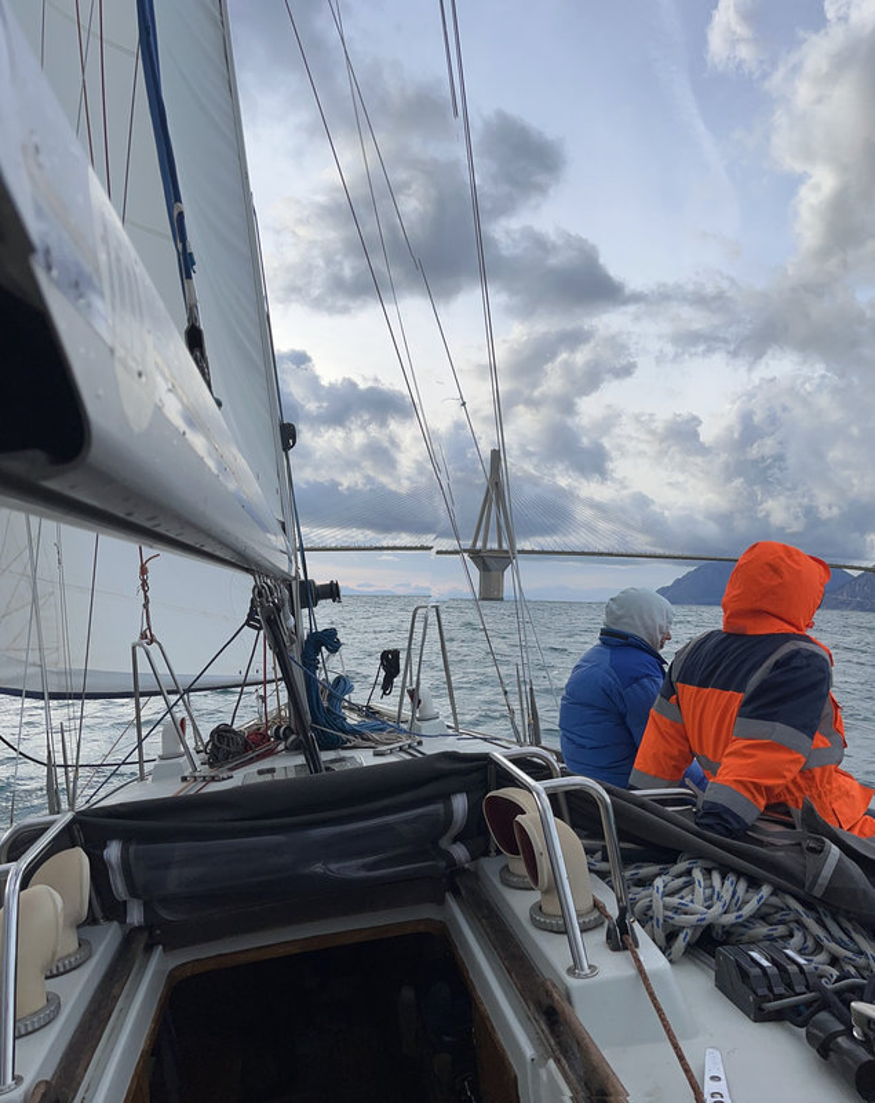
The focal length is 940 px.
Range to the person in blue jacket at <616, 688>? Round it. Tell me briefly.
Around 12 ft.

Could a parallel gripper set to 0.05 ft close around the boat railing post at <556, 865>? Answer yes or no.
No.

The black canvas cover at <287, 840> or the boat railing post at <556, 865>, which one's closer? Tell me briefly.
The closer one is the boat railing post.

